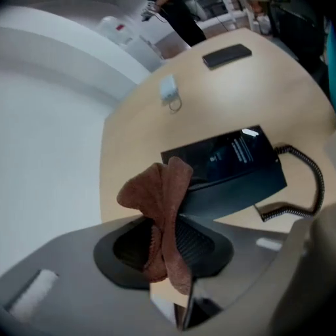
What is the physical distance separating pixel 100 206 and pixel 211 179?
640 millimetres

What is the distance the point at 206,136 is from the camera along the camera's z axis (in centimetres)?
21.7

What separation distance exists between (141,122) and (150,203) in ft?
1.16

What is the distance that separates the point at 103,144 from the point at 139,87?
0.41m

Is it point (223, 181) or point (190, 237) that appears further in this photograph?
point (223, 181)

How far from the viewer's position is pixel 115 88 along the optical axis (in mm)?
646

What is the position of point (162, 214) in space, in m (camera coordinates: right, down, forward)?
(-0.005, 0.048, 0.098)

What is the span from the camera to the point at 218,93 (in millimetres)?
209

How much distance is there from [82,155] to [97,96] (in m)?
0.55

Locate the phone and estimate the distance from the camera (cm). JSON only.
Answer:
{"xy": [227, 164], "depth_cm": 12.8}

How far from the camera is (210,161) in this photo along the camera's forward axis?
0.13 m

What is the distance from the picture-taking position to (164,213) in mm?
99

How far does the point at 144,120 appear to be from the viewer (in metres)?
0.35

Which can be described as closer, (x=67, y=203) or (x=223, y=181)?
(x=223, y=181)

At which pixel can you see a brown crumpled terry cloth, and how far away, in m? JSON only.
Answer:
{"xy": [160, 196], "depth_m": 0.104}

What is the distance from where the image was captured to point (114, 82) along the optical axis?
591 mm

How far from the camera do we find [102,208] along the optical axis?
49.0 cm

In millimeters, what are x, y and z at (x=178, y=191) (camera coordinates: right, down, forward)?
(11, 25, 106)

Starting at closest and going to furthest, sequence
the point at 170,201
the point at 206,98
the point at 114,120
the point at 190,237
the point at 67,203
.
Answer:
the point at 190,237, the point at 170,201, the point at 206,98, the point at 67,203, the point at 114,120
